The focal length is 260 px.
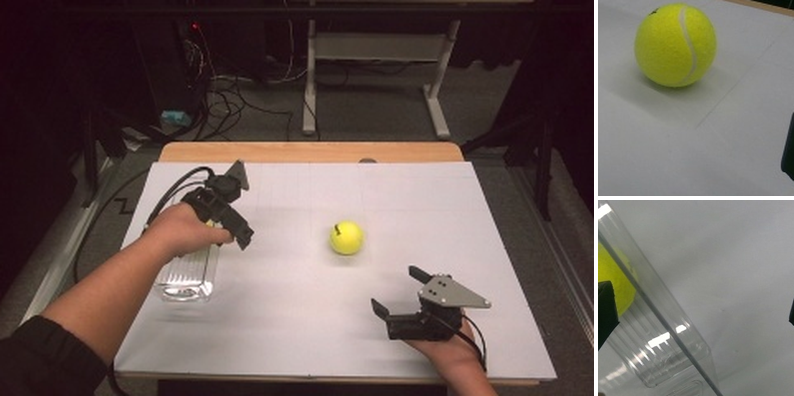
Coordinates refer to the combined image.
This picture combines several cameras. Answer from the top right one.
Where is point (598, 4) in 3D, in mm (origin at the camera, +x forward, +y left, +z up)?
(367, 143, 140)

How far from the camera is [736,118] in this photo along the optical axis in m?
0.21

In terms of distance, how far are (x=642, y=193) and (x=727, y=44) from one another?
21.3cm

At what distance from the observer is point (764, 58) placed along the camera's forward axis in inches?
11.57

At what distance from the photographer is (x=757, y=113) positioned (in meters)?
0.22

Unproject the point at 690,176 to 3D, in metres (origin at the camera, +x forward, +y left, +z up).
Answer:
(0.157, 0.004, -0.048)

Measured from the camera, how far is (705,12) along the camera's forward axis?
1.264 feet

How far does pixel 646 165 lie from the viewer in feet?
0.51

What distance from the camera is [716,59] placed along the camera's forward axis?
0.28 meters

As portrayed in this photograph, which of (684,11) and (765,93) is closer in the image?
(684,11)

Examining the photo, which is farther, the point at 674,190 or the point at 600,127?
the point at 600,127

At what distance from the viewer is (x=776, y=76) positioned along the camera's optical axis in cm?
26.9

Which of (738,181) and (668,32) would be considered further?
(668,32)

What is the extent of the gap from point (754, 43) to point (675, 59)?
0.512 ft

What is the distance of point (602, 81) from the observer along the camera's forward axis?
218 mm

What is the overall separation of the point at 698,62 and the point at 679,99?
36 mm

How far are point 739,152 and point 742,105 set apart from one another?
5.3 centimetres

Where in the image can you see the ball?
[675, 44]
